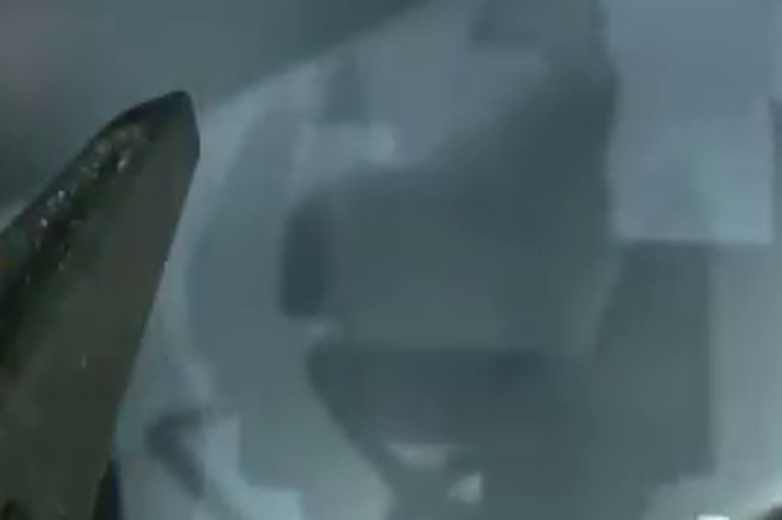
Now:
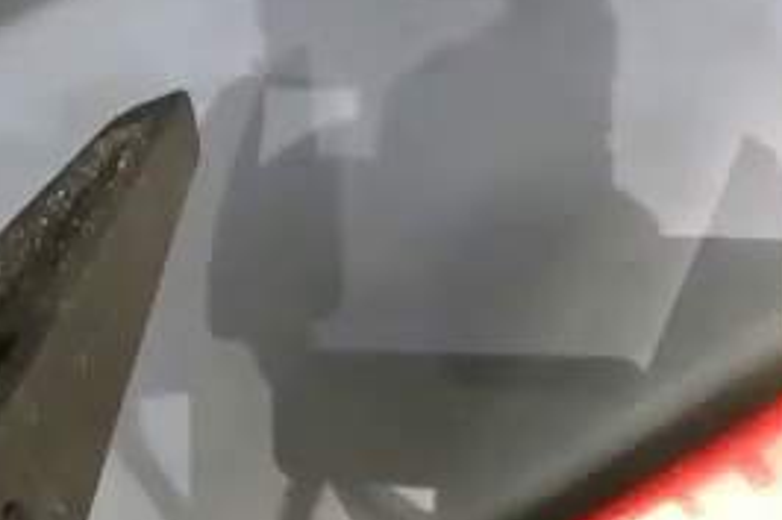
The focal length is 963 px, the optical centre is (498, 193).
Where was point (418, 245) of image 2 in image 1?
[778, 239]
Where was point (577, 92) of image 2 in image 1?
out of view
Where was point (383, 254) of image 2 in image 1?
[746, 244]
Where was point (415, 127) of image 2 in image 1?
[777, 138]
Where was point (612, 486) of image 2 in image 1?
out of view
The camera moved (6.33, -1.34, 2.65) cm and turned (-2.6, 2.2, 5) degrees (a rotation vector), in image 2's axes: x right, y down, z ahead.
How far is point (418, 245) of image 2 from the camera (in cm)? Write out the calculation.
Match in image 1: (778, 239)
Lens distortion: small
Without the rotation = (778, 239) rotated by (2.6, -2.2, -5) degrees = (739, 172)
Disparity in x = 739 - 418 = 321 px
Pixels from centre = 739 - 498 = 241 px
Depth = (focal length * move right - pixels from centre * move ahead) / disparity = (963 * 6.33 - 241 * 2.65) / 321 = (6095.79 - 638.65) / 321 = 5457.14 / 321 = 17.0 cm
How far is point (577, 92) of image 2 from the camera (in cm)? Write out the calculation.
Match in image 1: out of view, so can't triangulate
Depth ≈ 17.3 cm
